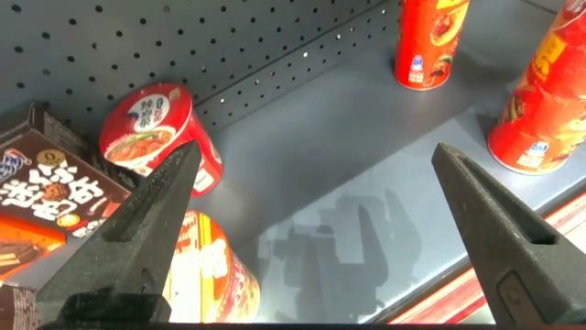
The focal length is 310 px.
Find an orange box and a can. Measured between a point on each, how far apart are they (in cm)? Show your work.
Orange box: pixel (29, 241), depth ≈ 32.9 cm
Can: pixel (432, 17), depth ≈ 29.4 cm
Offset across the image ≈ 47.5 cm
Depth offset = 32.9 - 29.4 = 3.5 cm
Distance = √(offset across the image² + depth offset²) = √(47.5² + 3.5²) = 47.6 cm
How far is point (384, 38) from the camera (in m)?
0.44
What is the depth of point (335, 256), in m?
0.29
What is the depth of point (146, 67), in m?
0.31
